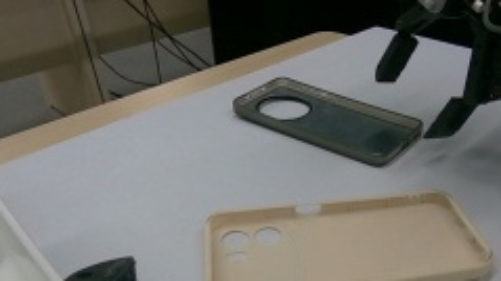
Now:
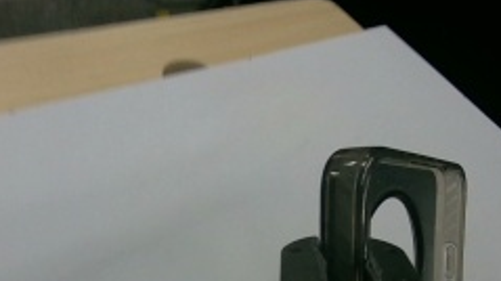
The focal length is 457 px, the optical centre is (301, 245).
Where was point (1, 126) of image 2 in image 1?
[123, 125]
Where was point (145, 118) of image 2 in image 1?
[214, 104]
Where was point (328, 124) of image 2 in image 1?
[346, 81]
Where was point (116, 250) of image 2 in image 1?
[214, 162]
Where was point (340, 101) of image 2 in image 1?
[352, 69]
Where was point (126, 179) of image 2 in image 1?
[210, 131]
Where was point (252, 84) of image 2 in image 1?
[283, 75]
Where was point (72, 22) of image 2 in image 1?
hidden
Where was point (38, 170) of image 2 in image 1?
[152, 138]
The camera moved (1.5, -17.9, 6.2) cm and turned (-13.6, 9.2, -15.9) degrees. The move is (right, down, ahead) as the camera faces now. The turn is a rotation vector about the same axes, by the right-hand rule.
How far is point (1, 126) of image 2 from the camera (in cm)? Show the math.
Match in image 1: (123, 125)
Lens distortion: small
Corrected for the turn = (123, 125) rotated by (13.6, -9.2, 15.9) degrees = (71, -83)
Parallax in y = -83 − 126 = -209 px
Pixels from centre = -83 − 245 = -328 px
Depth = (focal length × move down − pixels from centre × move ahead) / parallax = (457 × (-17.9) − (-328) × 6.2) / (-209) = (-8180.3 − (-2033.6)) / (-209) = -6146.7 / (-209) = 29.4 cm
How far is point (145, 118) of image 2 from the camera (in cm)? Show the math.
Match in image 1: (214, 104)
Lens distortion: small
Corrected for the turn = (214, 104) rotated by (13.6, -9.2, 15.9) degrees = (186, -68)
Parallax in y = -68 − 118 = -186 px
Pixels from centre = -68 − 245 = -313 px
Depth = (focal length × move down − pixels from centre × move ahead) / parallax = (457 × (-17.9) − (-313) × 6.2) / (-186) = (-8180.3 − (-1940.6)) / (-186) = -6239.7 / (-186) = 33.5 cm
